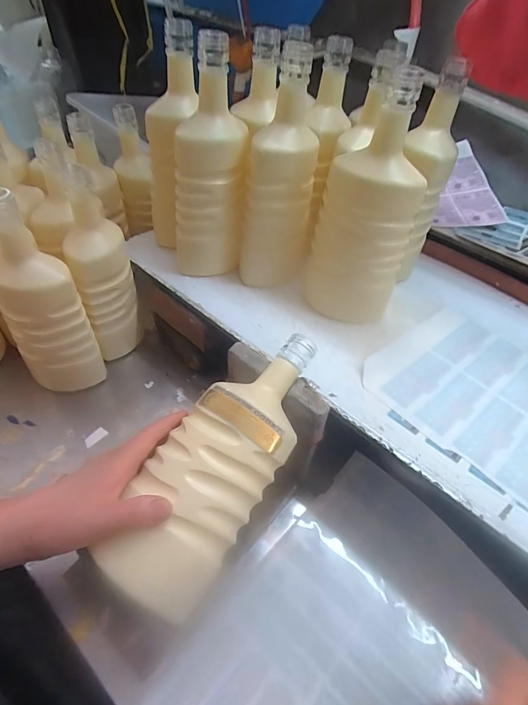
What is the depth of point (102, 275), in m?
0.467
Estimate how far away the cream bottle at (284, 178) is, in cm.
45.9
